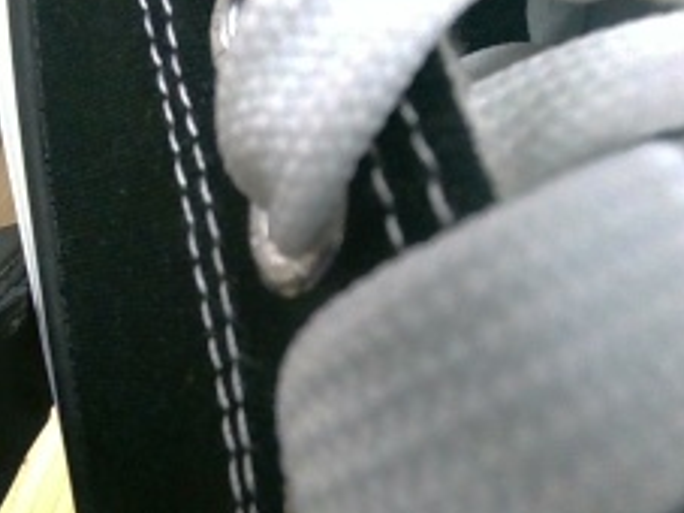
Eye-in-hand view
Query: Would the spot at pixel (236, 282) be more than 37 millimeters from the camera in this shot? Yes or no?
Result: Yes
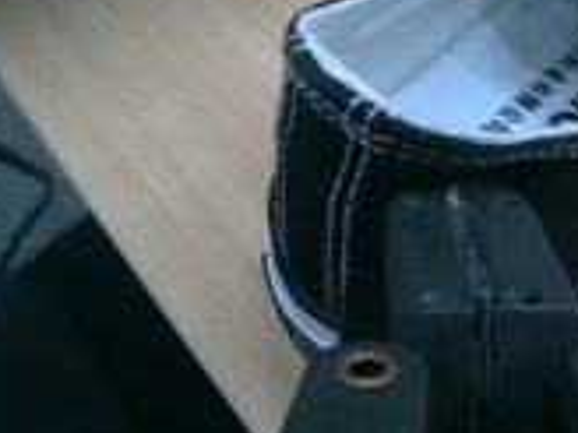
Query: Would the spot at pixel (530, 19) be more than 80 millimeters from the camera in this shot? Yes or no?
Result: Yes
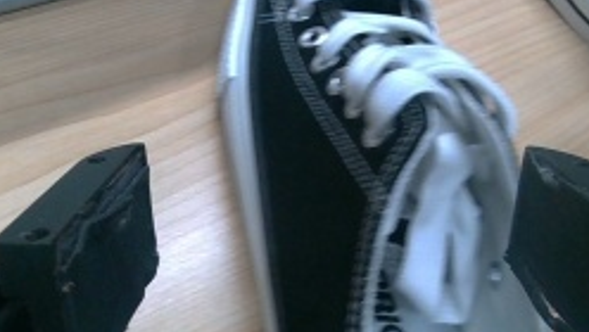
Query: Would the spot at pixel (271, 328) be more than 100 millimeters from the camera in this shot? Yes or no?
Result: Yes
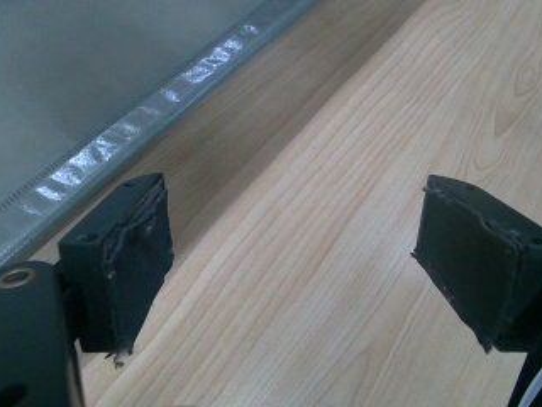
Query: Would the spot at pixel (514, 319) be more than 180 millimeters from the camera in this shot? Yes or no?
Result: No
